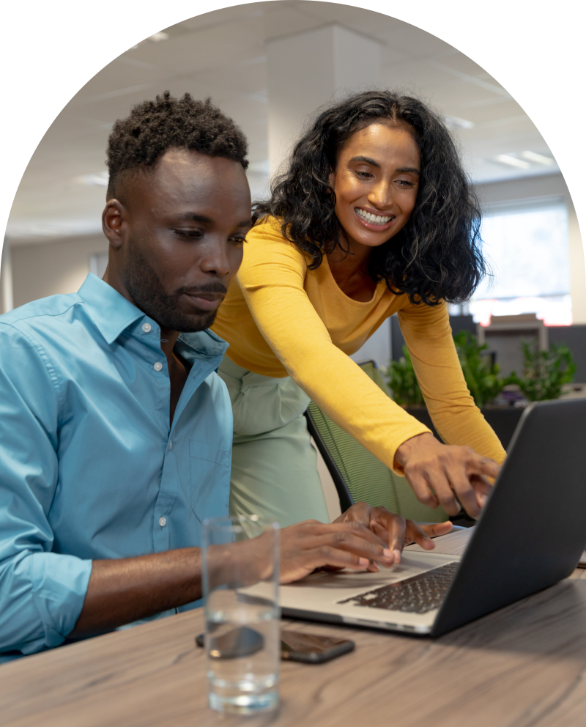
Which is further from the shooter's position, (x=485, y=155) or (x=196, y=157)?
(x=485, y=155)

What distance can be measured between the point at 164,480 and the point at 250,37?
14.2ft

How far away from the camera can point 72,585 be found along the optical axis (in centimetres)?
80

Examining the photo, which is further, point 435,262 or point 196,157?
point 435,262

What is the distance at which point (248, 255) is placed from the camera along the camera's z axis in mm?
1336

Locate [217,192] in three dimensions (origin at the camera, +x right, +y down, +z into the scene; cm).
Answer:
(-10, -23, 104)

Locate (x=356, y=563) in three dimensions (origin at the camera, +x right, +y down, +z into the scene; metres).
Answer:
(0.07, 0.23, 0.87)

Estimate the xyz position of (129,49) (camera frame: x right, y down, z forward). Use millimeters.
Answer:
(-1056, -2024, 4930)

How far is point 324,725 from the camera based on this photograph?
1.74 ft

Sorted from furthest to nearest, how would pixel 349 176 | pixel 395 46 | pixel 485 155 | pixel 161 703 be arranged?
pixel 485 155 > pixel 395 46 > pixel 349 176 > pixel 161 703

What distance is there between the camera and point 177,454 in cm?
106

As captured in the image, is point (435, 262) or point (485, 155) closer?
point (435, 262)

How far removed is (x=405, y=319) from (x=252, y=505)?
526mm

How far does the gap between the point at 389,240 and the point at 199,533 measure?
29.6 inches

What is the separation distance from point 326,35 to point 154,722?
15.1ft

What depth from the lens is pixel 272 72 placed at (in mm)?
4797

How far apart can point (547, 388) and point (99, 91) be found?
412cm

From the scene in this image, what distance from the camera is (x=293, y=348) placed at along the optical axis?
3.71ft

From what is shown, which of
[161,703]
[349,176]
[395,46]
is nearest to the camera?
[161,703]

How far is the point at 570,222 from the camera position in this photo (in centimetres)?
919

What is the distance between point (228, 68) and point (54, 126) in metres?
2.03

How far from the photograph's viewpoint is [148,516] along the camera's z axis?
3.35 ft

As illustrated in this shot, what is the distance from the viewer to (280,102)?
4.75 meters
